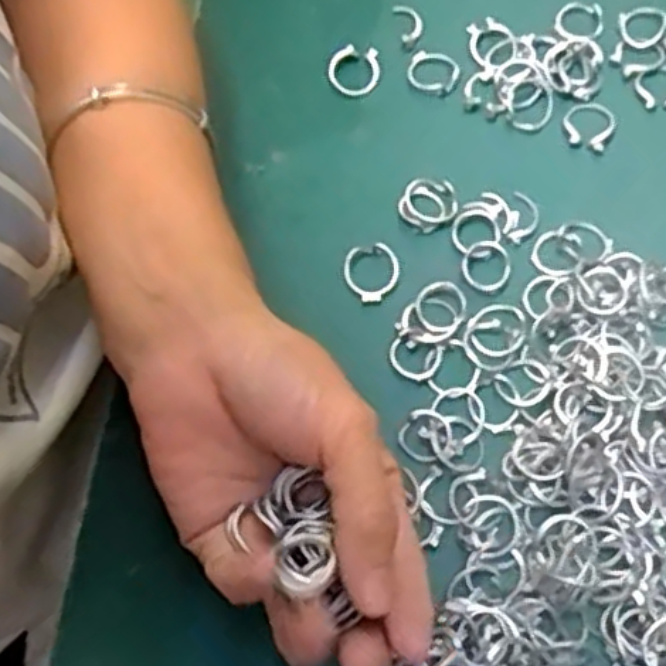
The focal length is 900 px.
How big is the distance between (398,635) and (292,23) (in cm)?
28.8

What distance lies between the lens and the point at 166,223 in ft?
1.00

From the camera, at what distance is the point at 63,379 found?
0.33m

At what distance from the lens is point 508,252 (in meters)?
0.36

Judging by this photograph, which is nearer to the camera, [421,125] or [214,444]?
[214,444]

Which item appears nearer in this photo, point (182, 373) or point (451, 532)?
point (182, 373)

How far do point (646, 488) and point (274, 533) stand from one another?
0.13 metres

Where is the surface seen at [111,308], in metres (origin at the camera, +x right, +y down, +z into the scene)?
(-0.072, -0.008, 0.301)

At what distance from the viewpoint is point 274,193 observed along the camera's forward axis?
0.39 m

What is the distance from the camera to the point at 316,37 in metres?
0.41

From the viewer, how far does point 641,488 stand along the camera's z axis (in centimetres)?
31.4

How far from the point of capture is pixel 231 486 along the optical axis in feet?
0.94

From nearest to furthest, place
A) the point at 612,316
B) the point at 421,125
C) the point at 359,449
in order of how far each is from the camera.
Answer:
the point at 359,449
the point at 612,316
the point at 421,125

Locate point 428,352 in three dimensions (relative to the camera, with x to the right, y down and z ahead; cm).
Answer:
(3.7, 0.7, 34.8)

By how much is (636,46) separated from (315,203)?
0.17 m

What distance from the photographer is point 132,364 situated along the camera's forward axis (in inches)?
11.55

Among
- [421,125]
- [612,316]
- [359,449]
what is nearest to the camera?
[359,449]

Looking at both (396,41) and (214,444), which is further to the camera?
(396,41)

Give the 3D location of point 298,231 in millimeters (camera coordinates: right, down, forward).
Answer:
(-14, -42, 377)

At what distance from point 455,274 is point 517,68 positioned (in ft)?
0.34

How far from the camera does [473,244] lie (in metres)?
0.36

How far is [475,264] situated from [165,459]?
14.9 cm

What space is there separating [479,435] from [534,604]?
2.53 inches
